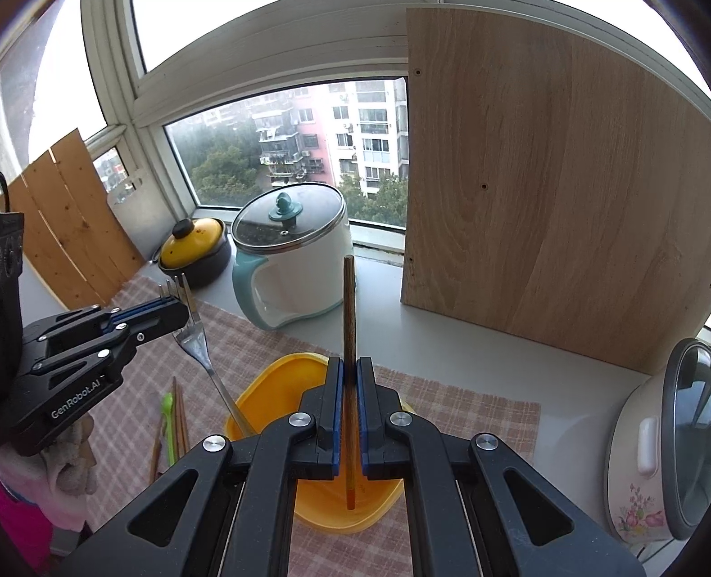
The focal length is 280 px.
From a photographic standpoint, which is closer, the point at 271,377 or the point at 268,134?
the point at 271,377

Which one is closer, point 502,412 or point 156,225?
point 502,412

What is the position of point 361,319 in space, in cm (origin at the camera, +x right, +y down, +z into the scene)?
(0.9, 4.7, 42.2)

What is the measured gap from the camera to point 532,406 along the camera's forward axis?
11.17 inches

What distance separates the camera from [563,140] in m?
0.191

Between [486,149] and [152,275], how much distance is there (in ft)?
2.428

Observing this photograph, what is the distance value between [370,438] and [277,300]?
1.071 feet

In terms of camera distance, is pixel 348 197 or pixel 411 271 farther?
pixel 348 197

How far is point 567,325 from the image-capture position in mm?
311

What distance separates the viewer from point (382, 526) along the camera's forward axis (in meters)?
0.220

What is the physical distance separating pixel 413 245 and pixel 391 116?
8.13 inches

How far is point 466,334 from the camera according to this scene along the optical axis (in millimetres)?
383

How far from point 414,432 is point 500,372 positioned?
0.331 metres

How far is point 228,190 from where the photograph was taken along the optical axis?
0.628 metres

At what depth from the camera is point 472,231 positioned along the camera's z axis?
0.309 meters

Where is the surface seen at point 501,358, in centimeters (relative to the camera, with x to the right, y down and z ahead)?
(20.8, 9.8, 34.7)

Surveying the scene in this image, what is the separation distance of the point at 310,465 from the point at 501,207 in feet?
1.011

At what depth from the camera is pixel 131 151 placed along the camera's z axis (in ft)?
1.620

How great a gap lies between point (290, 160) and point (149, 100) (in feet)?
1.301

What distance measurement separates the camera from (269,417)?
0.758ft

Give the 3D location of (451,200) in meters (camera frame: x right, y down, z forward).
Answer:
(0.112, -0.103, 0.298)

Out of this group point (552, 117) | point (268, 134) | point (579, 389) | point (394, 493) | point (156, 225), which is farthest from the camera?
point (156, 225)

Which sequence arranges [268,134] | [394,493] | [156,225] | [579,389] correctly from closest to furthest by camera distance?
[394,493]
[579,389]
[268,134]
[156,225]
